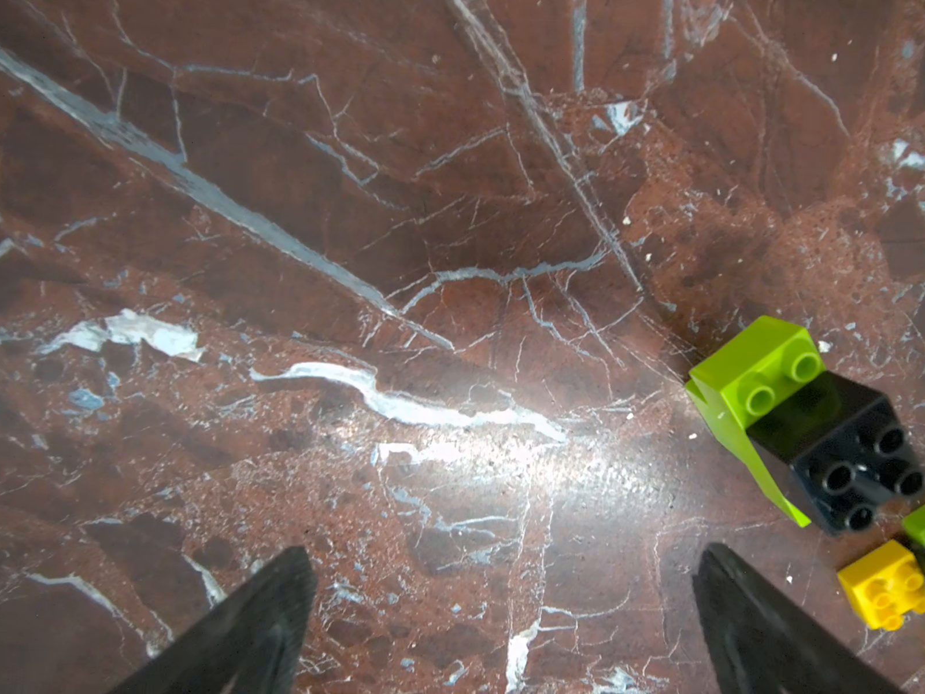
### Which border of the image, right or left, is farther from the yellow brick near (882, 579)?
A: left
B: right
A: left

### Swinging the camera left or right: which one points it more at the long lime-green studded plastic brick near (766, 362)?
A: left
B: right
B: right

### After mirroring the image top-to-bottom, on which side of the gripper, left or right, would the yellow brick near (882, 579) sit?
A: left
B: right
B: right

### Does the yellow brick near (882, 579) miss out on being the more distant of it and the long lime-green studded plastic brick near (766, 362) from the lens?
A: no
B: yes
A: no

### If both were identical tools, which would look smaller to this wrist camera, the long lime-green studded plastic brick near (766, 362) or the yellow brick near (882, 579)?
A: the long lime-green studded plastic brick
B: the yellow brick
B: the yellow brick

